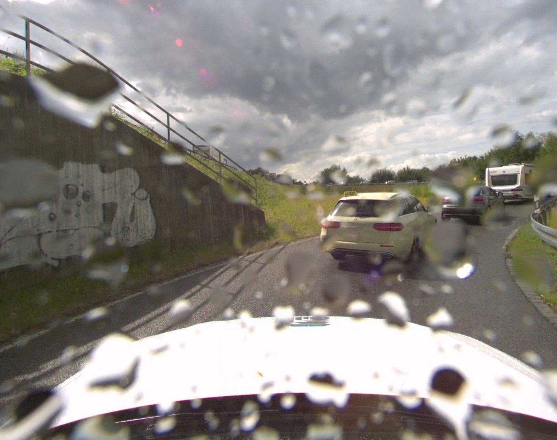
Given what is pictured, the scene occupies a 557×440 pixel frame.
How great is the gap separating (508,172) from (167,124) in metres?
21.4

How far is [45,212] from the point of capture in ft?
21.5

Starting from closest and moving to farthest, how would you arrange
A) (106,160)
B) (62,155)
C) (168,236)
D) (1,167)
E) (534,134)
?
(1,167)
(62,155)
(106,160)
(168,236)
(534,134)

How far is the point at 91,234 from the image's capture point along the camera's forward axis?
7.43 meters

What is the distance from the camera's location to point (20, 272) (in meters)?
6.21

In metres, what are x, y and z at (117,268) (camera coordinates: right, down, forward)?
(-3.32, 0.96, 7.34)

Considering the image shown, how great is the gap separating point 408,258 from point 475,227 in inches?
314

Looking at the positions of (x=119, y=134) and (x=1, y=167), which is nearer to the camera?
(x=1, y=167)

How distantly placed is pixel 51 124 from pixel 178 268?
3.74m

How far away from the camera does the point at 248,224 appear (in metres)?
12.3

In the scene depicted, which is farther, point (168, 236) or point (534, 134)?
point (534, 134)

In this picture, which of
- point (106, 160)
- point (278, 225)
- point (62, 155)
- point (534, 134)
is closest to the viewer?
point (62, 155)

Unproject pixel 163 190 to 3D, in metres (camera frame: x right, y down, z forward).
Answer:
(-3.09, -0.81, 9.25)

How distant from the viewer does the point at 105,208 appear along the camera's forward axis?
7.71 metres

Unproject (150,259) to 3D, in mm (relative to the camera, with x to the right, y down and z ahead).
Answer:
(-2897, 859, 8012)

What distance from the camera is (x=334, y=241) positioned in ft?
21.6

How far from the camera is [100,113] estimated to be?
7.60 meters

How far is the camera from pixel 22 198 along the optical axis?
6.21 meters

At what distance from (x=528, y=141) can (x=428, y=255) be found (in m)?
81.2

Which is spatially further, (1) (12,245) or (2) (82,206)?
(2) (82,206)

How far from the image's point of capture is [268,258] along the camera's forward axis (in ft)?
25.4

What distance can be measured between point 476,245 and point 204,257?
6.97 meters

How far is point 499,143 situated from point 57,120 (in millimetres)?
85943
